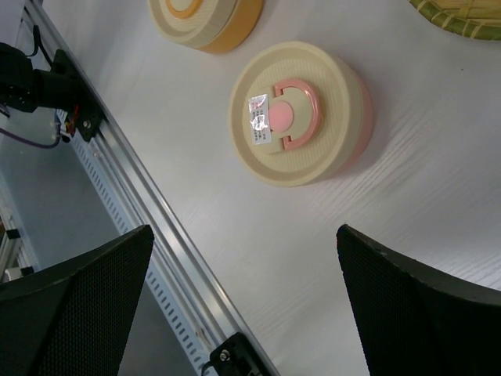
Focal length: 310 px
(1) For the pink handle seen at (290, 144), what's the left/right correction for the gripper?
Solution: 3.6 cm to the right
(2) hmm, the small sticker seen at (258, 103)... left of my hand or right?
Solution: Right
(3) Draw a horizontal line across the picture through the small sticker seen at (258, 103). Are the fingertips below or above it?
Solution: Below
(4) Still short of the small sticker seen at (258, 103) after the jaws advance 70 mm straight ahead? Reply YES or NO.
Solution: YES
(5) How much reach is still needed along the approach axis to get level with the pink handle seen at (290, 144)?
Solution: Around 10.7 cm
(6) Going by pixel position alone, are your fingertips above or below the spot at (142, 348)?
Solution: Above
